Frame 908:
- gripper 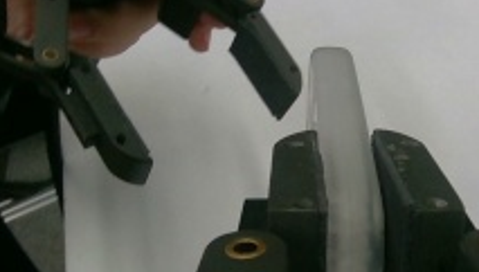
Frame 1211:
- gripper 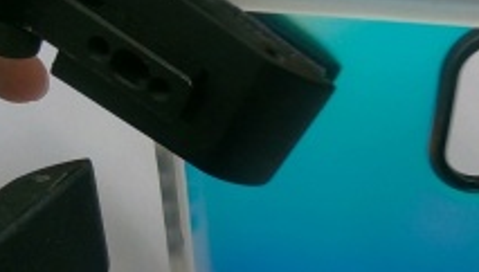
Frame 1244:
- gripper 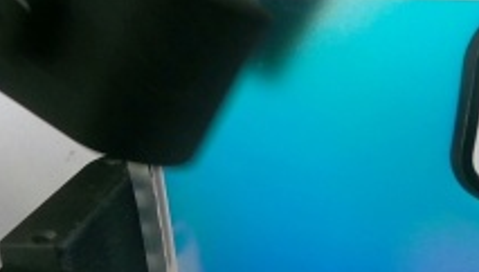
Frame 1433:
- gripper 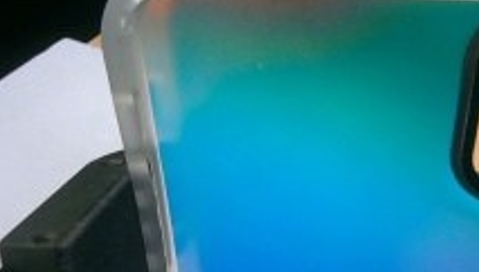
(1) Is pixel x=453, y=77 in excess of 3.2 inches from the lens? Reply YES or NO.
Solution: NO
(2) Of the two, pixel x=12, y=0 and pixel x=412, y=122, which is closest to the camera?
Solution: pixel x=412, y=122
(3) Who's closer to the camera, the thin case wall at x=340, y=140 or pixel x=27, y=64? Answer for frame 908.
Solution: thin case wall at x=340, y=140
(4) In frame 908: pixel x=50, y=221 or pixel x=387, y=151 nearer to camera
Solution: pixel x=387, y=151
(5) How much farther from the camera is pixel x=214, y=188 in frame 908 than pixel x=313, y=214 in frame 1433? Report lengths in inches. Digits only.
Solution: 10.7
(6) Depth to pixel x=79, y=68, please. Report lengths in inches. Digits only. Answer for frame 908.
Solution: 6.8
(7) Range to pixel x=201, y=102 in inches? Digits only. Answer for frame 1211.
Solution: 2.5
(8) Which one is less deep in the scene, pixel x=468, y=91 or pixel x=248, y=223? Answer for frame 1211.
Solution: pixel x=248, y=223
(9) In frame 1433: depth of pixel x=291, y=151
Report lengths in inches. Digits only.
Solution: 2.9
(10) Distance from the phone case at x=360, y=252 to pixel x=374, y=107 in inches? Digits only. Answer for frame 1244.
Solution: 0.9
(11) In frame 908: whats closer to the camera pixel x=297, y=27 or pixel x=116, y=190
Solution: pixel x=116, y=190
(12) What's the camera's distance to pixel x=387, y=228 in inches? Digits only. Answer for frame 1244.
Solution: 2.7
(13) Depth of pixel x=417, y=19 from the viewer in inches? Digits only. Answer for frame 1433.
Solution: 2.5
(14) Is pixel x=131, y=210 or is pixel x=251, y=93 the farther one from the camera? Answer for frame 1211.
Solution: pixel x=131, y=210
